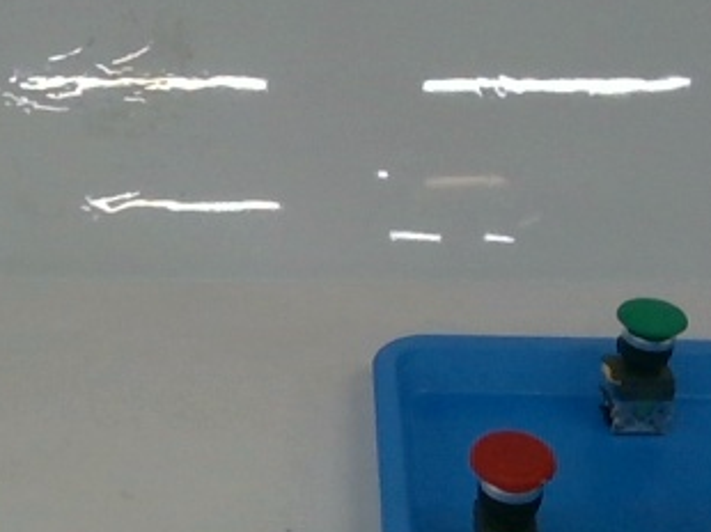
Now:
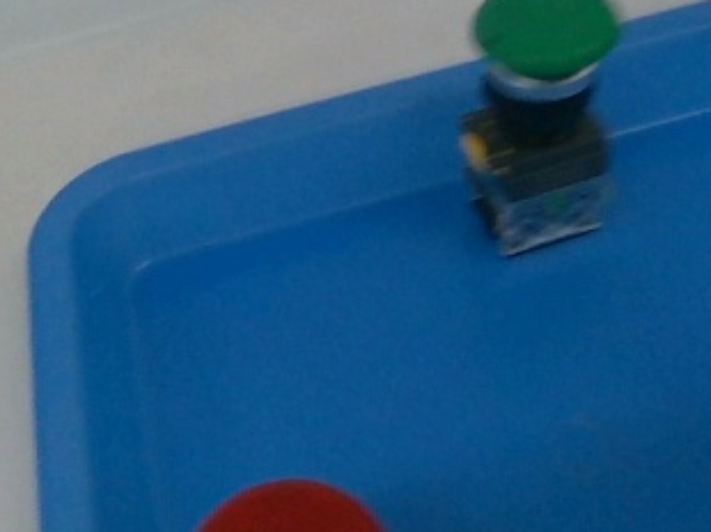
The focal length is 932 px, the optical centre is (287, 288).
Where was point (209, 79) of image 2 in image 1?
[446, 312]
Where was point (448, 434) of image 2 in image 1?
[566, 508]
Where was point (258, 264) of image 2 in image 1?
[468, 409]
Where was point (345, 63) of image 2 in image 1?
[531, 321]
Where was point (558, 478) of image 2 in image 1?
out of view
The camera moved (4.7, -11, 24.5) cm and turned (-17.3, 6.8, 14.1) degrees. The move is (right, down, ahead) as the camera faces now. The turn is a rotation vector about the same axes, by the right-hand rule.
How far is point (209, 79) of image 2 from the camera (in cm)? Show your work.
Same point in image 1: (446, 312)
Lens distortion: small
Without the rotation = (446, 312) rotated by (17.3, -6.8, -14.1) degrees = (304, 0)
Disparity in x = 304 − 209 = 95 px
Pixels from centre = 304 − 287 = 17 px
Depth = (focal length × move right − pixels from centre × move ahead) ÷ disparity = (932 × 4.7 − 17 × 24.5) ÷ 95 = (4380.4 − 416.5) ÷ 95 = 3963.9 ÷ 95 = 41.7 cm
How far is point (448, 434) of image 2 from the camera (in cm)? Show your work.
Same point in image 1: (566, 508)
Lens distortion: small
Without the rotation = (566, 508) rotated by (17.3, -6.8, -14.1) degrees = (455, 165)
Disparity in y = 165 − 434 = -269 px
Pixels from centre = 165 − 288 = -123 px
Depth = (focal length × move down − pixels from centre × move ahead) ÷ disparity = (932 × (-11) − (-123) × 24.5) ÷ (-269) = (-10252 − (-3013.5)) ÷ (-269) = -7238.5 ÷ (-269) = 26.9 cm
